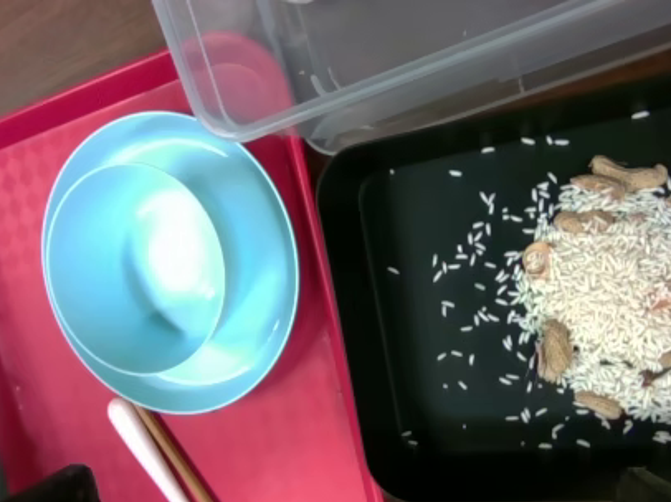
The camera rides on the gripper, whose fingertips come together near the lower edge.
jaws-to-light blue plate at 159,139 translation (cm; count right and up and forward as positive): [-12.0, 2.3, 25.9]
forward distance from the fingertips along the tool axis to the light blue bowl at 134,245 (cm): 25.8
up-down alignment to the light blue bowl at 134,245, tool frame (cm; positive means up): -4.3
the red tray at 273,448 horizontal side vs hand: left
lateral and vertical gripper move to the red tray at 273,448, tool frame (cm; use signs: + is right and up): [-5.4, -16.2]
